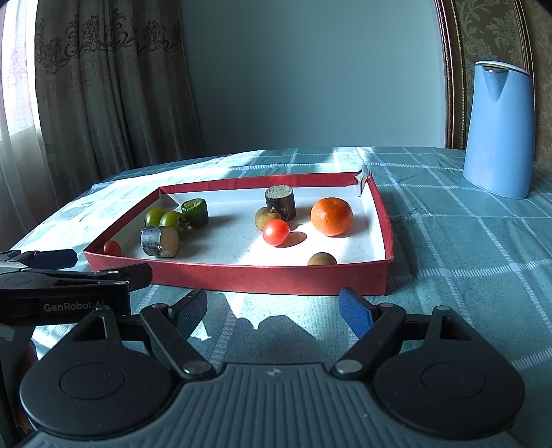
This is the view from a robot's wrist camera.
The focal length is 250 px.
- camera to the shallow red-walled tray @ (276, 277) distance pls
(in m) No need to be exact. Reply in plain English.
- In camera coordinates, the shallow red-walled tray @ (276, 277) has a depth of 0.19 m.
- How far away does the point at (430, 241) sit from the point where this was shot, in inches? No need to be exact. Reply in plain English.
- Measured from the camera, the point at (430, 241) is 9 in away.
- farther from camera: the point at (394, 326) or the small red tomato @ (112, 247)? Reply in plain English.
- In this photo, of the point at (394, 326) and the small red tomato @ (112, 247), the more distant one is the small red tomato @ (112, 247).
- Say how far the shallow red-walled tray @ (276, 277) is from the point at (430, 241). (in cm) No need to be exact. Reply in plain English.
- A straight line from the shallow red-walled tray @ (276, 277) to the point at (430, 241) would be 17 cm long.
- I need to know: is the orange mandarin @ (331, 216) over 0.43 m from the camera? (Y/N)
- N
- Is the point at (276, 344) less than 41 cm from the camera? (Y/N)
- Y
